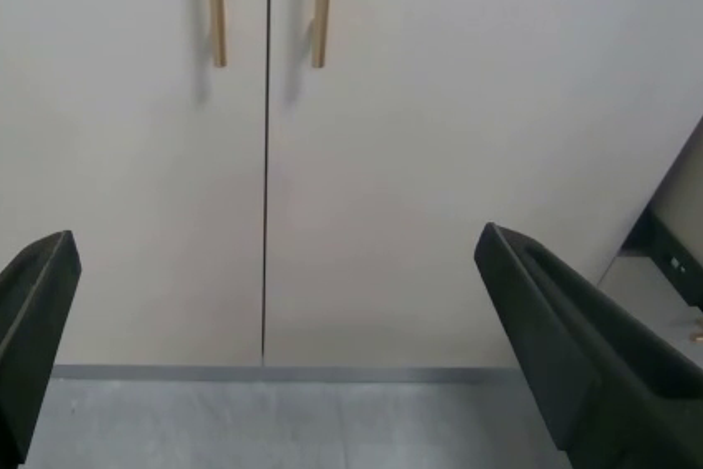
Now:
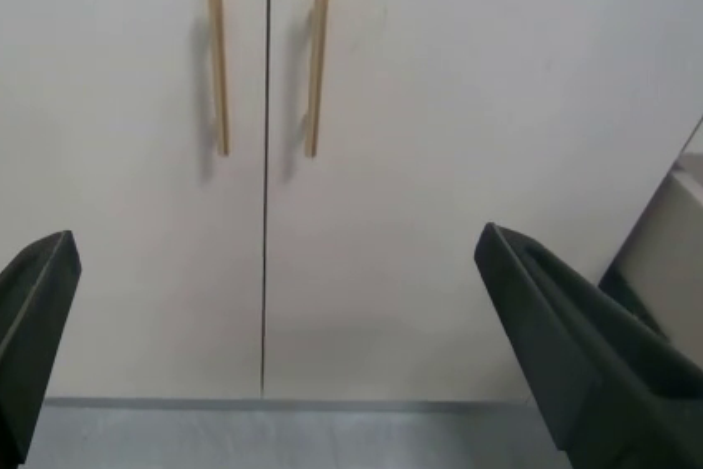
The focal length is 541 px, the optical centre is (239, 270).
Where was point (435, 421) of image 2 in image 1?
[446, 391]
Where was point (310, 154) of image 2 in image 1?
[318, 65]
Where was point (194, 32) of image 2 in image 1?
out of view
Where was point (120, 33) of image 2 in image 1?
out of view
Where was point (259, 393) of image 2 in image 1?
[259, 361]
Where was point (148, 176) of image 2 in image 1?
[136, 100]
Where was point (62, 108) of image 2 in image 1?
[37, 16]
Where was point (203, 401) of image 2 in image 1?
[199, 372]
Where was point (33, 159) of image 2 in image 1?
[8, 80]
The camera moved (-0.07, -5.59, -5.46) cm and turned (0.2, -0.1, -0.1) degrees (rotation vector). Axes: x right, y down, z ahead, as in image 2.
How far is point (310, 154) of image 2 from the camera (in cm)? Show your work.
Match in image 1: (318, 65)
Lens distortion: small
Corrected for the turn = (318, 65) rotated by (-0.2, 0.1, 0.1) degrees = (319, 67)
Parallax in y = 67 - 154 = -87 px
Pixels from centre = 67 - 270 = -203 px
Depth = (focal length × move down - pixels from centre × move ahead) / parallax = (541 × (-5.59) - (-203) × (-5.46)) / (-87) = (-3024.19 - 1108.38) / (-87) = -4132.57 / (-87) = 47.5 cm
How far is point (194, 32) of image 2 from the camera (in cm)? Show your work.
Match in image 1: out of view, so can't triangulate
Estimated depth ≈ 43.1 cm
